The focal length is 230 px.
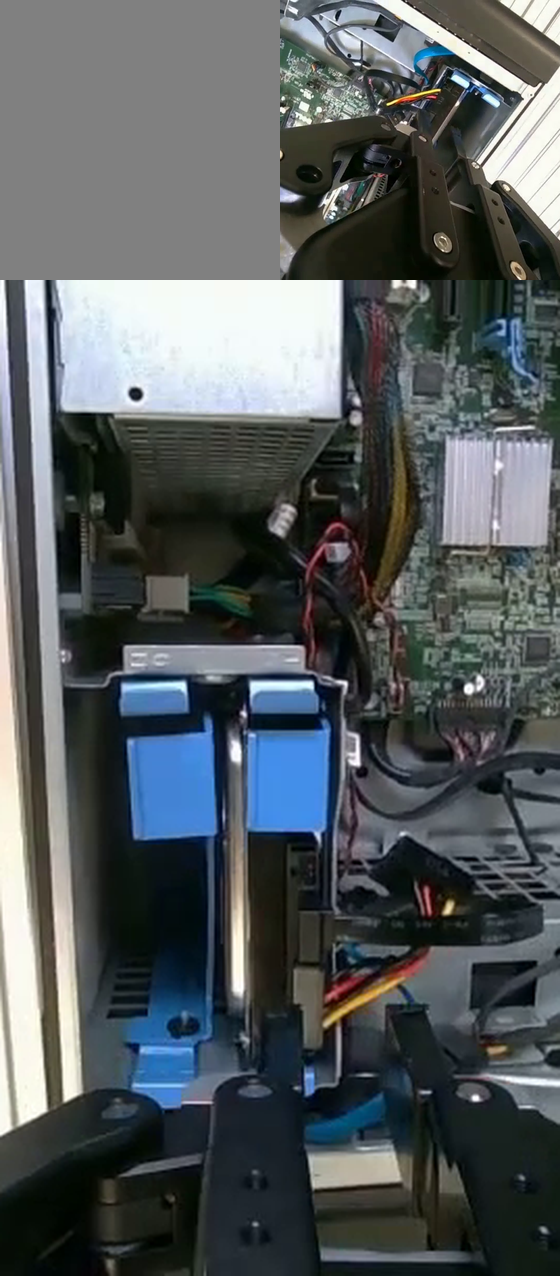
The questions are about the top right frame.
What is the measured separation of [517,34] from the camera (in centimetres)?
16.8

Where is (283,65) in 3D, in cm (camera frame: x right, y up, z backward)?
(-19.4, 10.6, -33.3)

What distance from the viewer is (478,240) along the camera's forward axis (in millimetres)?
80

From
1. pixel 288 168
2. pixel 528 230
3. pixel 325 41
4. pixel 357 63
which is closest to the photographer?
pixel 288 168

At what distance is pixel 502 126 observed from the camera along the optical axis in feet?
0.657

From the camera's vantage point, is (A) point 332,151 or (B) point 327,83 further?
(B) point 327,83

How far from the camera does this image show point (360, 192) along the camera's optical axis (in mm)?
346

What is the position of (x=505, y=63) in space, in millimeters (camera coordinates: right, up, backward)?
(66, 59, -174)

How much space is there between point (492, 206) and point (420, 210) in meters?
0.033

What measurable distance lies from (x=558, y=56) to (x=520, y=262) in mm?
163

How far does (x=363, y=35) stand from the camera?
0.238 metres

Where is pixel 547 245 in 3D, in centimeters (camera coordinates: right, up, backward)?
(4.8, -4.0, -8.5)

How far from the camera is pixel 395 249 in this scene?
0.066 metres

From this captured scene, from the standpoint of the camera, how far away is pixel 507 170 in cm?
39.7

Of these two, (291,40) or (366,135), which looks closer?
(366,135)

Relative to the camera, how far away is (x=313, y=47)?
33.3cm

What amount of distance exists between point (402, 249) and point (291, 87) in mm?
350

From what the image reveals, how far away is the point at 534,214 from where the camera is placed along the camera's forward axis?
0.103 metres

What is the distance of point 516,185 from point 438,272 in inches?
15.21

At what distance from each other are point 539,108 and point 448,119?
215mm

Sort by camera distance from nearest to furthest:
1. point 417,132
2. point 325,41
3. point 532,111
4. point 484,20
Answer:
point 417,132 → point 484,20 → point 325,41 → point 532,111

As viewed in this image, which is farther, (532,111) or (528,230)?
(532,111)
